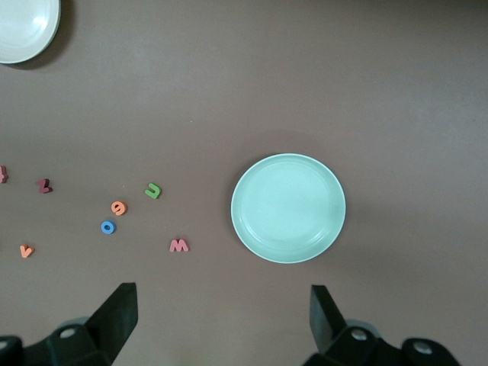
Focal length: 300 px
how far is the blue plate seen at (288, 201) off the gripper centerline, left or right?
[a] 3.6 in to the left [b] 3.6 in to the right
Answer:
b
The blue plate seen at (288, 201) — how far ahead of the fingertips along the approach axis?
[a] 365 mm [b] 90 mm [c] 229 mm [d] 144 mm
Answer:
a
